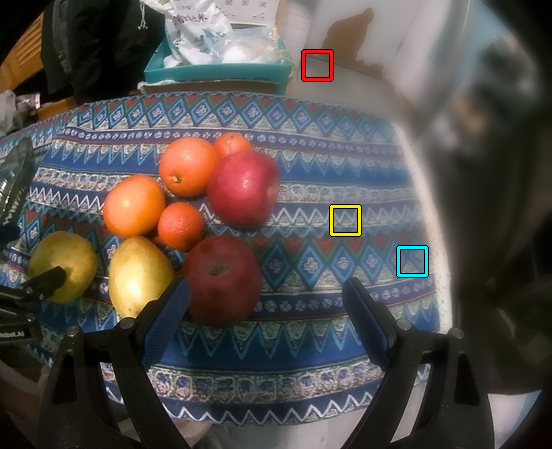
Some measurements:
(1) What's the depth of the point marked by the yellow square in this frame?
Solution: 236 millimetres.
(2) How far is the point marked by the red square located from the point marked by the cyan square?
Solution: 1484 millimetres.
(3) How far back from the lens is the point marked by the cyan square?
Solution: 211 millimetres.
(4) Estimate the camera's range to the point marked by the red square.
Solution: 1147 millimetres.
